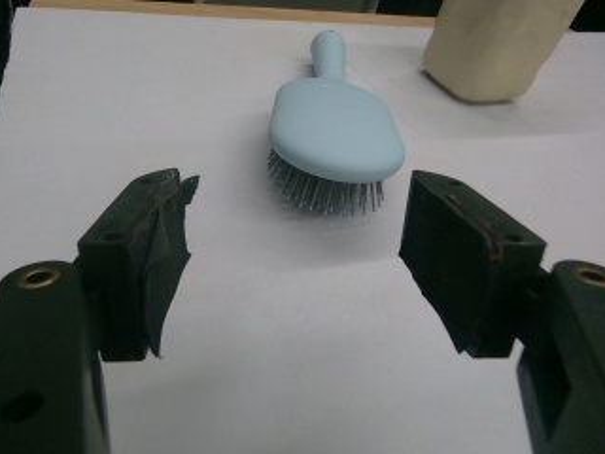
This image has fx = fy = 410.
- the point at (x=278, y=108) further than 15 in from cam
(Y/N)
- N.
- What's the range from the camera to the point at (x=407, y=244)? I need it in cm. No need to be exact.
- Roughly 11 cm from the viewpoint.
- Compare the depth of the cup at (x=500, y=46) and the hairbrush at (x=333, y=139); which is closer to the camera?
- The hairbrush.
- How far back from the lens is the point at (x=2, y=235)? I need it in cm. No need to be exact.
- 18 cm.
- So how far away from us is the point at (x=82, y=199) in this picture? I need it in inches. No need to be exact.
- I'd estimate 8 in.
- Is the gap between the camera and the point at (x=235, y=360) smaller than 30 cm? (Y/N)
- Y.
